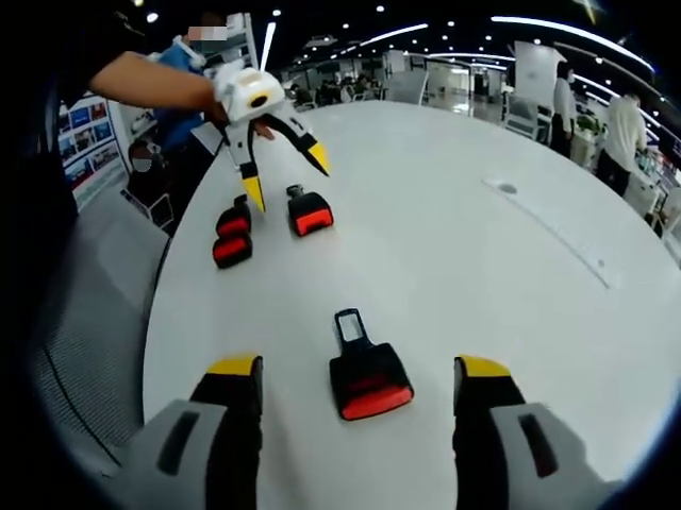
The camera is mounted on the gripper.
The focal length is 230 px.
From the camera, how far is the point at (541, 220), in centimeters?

24.7

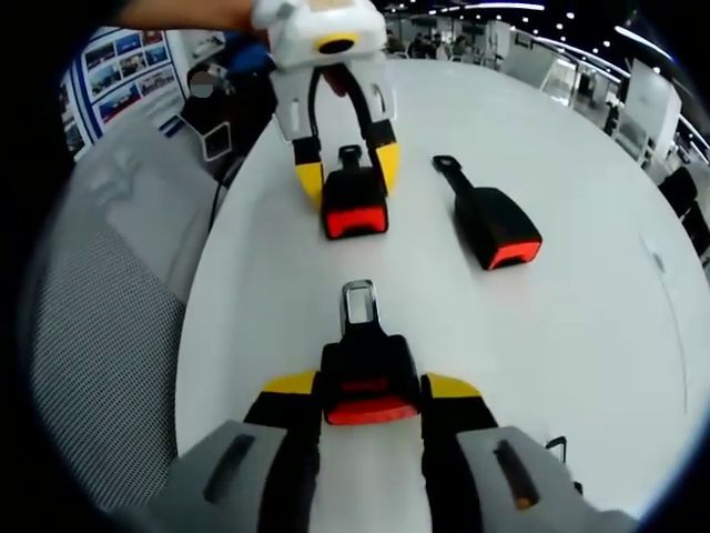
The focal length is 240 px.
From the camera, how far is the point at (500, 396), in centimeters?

11.0

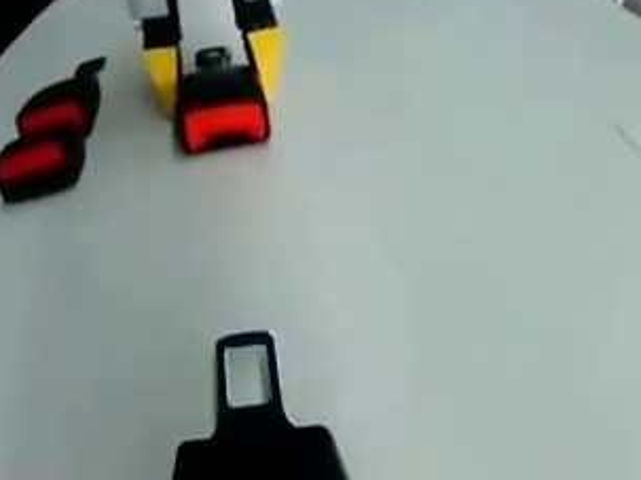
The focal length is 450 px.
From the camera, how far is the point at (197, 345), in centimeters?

16.0

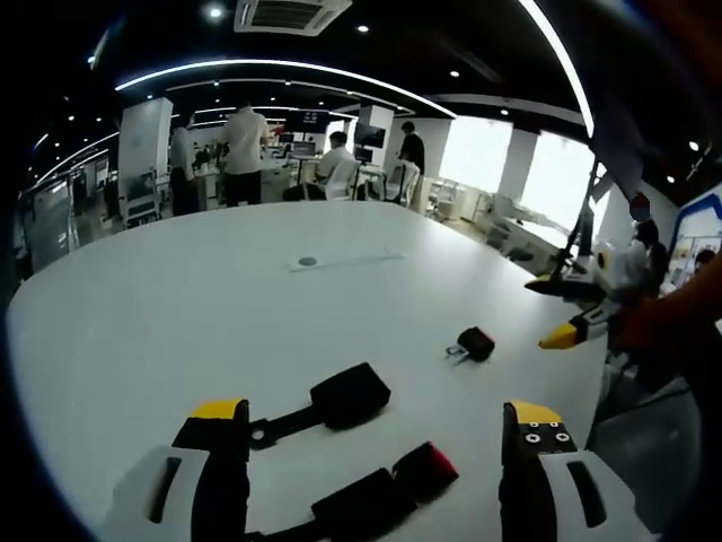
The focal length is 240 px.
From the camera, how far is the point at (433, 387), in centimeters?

28.1

